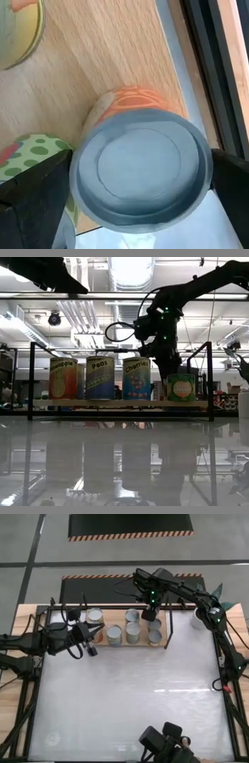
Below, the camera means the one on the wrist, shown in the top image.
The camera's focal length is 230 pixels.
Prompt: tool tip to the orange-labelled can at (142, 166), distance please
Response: I estimate 0.003m.

